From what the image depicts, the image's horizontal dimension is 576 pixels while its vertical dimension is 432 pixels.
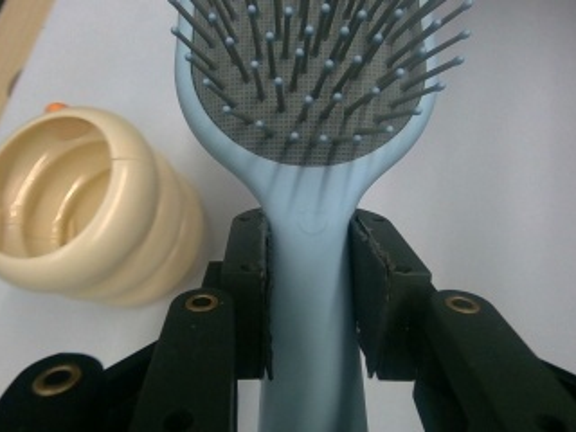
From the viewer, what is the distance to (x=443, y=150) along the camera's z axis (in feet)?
0.875

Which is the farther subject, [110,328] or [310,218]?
[110,328]

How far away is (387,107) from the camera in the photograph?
93 mm

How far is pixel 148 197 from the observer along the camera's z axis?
0.197m

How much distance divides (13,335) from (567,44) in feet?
1.458

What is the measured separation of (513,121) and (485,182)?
0.049 meters

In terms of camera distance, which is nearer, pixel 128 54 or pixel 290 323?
pixel 290 323

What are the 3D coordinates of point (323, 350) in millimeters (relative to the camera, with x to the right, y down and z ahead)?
(8, 29, 86)

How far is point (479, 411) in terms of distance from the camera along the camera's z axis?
0.050m

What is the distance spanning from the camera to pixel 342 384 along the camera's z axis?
8.5 cm

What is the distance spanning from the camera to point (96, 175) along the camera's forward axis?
0.246 meters

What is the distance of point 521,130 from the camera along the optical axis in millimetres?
263

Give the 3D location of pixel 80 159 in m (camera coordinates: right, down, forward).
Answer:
(-0.129, -0.035, 0.237)

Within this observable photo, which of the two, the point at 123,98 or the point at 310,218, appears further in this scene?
the point at 123,98

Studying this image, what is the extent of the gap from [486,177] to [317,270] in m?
0.209

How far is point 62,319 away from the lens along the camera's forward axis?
0.273m
